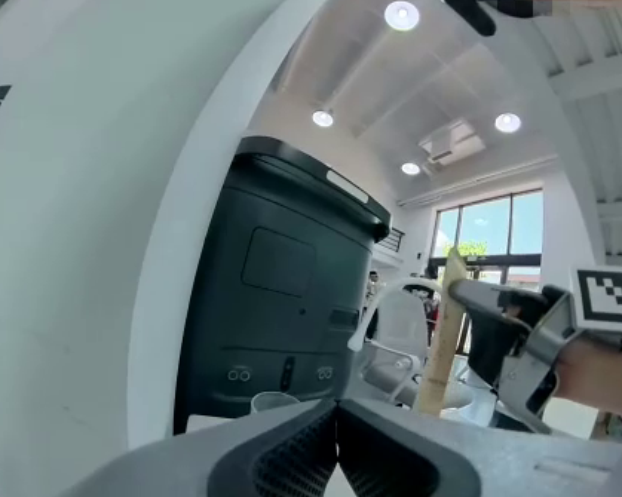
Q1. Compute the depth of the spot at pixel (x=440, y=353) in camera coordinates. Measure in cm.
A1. 19.8

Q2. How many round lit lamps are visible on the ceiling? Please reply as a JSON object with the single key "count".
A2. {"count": 4}

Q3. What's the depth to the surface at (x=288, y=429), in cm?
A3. 6.7

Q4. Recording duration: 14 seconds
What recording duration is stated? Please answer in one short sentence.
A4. The stated recording duration is 14 seconds.

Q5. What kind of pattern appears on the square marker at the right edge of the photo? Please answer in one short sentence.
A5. The marker bears a blocky black-and-white pattern.

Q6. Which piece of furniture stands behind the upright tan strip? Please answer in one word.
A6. Chair

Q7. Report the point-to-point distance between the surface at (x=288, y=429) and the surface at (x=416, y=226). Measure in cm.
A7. 713.7

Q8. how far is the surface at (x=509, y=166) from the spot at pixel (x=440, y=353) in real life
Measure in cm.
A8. 584.1

